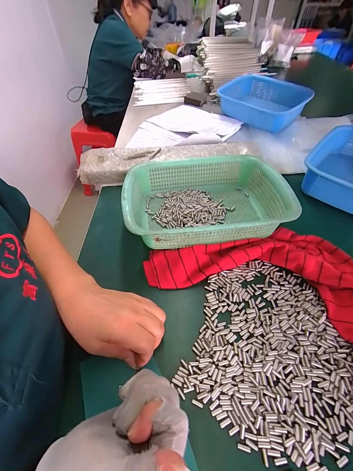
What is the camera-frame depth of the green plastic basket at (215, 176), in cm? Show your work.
Edge pixels: (121, 209), (295, 195)
Actual size across the view ≈ 34.8 cm
Size in the image = sqrt((295 - 121)^2 + (209 - 195)^2) = 175 px
Focal length ≈ 210 px
Depth = focal length * actual size / size in the image = 210 * 34.8 / 175 = 41.8 cm
